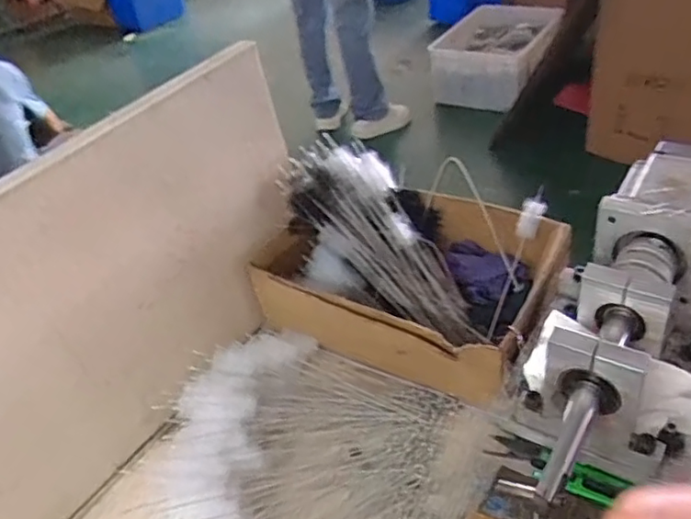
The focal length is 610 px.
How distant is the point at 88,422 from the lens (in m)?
0.544

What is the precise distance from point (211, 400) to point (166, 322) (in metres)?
0.084

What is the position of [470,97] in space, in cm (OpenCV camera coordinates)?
(57.4, -74.2, 275.8)

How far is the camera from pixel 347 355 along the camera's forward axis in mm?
615

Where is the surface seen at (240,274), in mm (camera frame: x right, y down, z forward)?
(-105, 15, 633)

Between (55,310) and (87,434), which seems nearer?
(55,310)

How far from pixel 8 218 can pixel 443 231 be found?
0.410 metres

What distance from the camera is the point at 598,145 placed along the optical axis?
7.086 feet

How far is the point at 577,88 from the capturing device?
2.398m

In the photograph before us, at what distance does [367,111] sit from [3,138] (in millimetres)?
1306

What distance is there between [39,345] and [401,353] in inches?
11.50

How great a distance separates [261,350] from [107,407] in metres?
0.139

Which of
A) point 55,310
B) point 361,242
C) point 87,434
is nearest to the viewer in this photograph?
point 55,310

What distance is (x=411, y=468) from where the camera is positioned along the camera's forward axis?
1.681 feet

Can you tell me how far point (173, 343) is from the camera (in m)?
0.585

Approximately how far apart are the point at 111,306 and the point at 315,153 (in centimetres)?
26.7

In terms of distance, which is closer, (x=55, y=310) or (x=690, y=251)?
(x=690, y=251)

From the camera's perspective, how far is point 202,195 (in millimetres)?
587

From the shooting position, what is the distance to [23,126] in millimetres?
2152

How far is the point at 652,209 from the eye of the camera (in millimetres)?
445

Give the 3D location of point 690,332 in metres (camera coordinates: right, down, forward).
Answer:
(0.285, 0.061, 0.477)

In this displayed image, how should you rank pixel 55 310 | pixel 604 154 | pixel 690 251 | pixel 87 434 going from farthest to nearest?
pixel 604 154 > pixel 87 434 > pixel 55 310 > pixel 690 251
